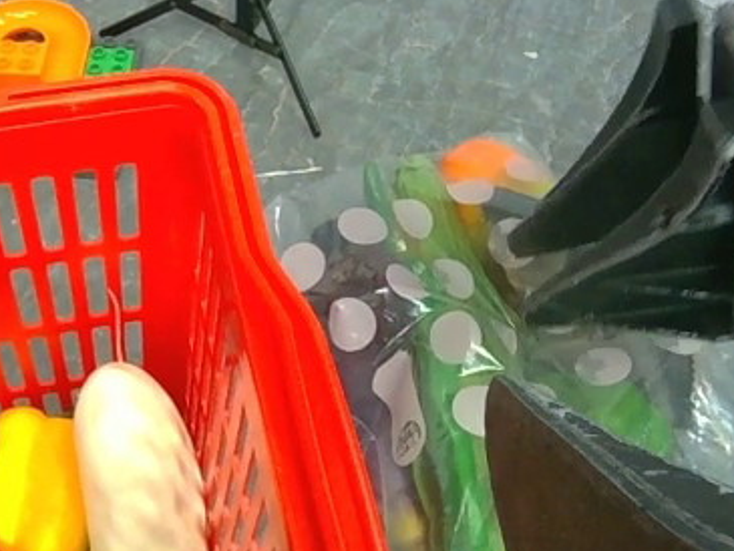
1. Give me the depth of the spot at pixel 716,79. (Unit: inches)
12.0
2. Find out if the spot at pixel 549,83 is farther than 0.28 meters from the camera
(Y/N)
Y
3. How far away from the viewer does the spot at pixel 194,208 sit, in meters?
0.322
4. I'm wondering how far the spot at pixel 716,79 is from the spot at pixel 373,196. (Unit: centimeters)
22.1
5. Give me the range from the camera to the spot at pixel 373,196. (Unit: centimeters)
49.5
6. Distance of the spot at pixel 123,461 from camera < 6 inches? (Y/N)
N
